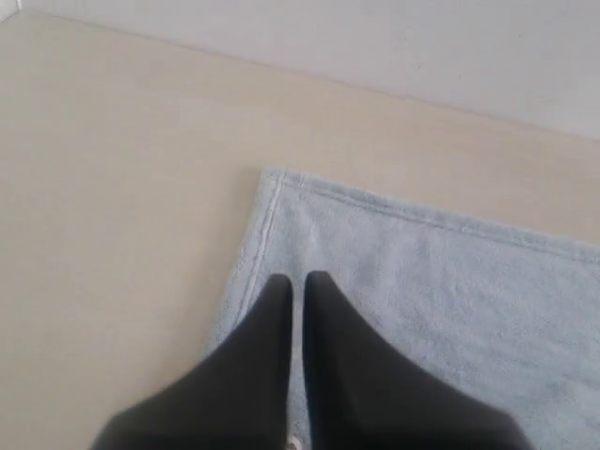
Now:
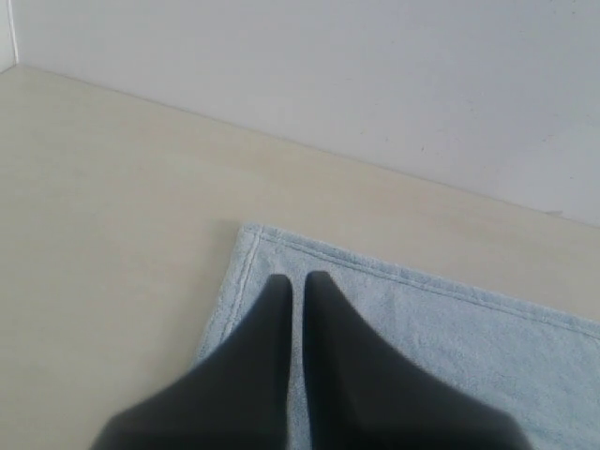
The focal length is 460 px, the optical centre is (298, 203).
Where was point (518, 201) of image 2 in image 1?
[568, 130]
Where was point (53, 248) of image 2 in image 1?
[69, 204]
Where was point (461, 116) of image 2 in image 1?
[504, 36]
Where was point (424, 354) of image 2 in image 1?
[461, 302]
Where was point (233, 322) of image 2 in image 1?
[257, 275]
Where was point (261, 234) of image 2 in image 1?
[283, 180]
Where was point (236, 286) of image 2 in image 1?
[259, 236]
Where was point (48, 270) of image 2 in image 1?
[64, 226]
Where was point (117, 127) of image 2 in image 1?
[128, 72]
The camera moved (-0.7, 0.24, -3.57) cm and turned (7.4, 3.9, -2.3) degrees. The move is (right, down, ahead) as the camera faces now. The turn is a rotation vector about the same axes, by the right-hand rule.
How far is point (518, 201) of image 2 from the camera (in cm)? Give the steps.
In image 1: (568, 130)
Lens distortion: small
Corrected for the turn = (568, 130) rotated by (-7.4, -3.9, 2.3) degrees = (526, 201)
Shift in x = 526 − 518 = 8 px, too small to triangulate
Depth ≈ 71.4 cm
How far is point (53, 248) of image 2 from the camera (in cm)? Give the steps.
In image 1: (69, 204)
Lens distortion: small
Corrected for the turn = (69, 204) rotated by (-7.4, -3.9, 2.3) degrees = (25, 255)
Shift in x = 25 − 53 = -28 px
Pixels from centre = 25 − 298 = -273 px
Depth = (focal length × move right − pixels from centre × move ahead) / shift = (460 × (-0.7) − (-273) × (-3.57)) / (-28) = (-322 − 974.61) / (-28) = -1296.61 / (-28) = 46.3 cm
